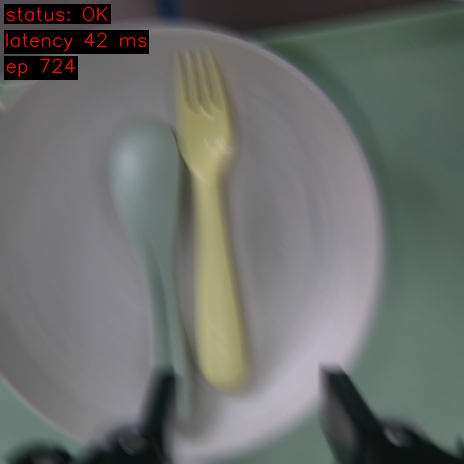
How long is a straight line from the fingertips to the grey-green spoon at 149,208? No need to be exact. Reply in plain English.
99 mm.
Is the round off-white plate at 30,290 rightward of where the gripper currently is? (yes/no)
No.
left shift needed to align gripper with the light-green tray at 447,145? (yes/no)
No.
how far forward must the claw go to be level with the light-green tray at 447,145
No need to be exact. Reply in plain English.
Still 67 mm.
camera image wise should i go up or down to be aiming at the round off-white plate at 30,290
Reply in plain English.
Head up to aim at the round off-white plate at 30,290.
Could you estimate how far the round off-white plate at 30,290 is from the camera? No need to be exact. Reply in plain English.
It's 234 mm away.
